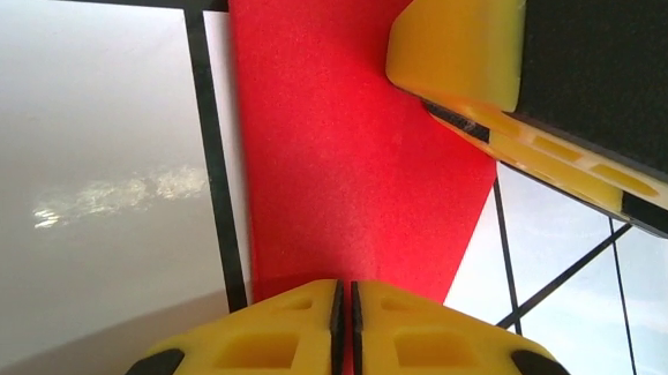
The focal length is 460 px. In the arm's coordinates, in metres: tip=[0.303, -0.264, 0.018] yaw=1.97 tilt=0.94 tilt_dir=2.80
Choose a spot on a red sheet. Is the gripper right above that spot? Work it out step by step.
Red sheet: at (365, 189)
Spot straight below the gripper: (316, 294)
Offset right in the image ~ 0.010 m
Offset up in the image ~ 0.023 m
Image right, in the arm's axes = (cos(yaw), sin(yaw)) = (cos(1.97), sin(1.97)) = (-0.389, 0.921)
Image up, in the arm's axes = (-sin(yaw), cos(yaw)) = (-0.921, -0.389)
Move = offset right * image right + offset up * image up = 0.010 * (-0.389, 0.921) + 0.023 * (-0.921, -0.389) = (-0.025, 0.000) m
Target = tip + move = (0.303, -0.264) + (-0.025, 0.000) = (0.278, -0.264) m
Distance to move = sqrt((-0.025)**2 + 0.000**2) = 0.025 m
Lined up (within 0.02 m)? 0.025 >= 0.02, so no
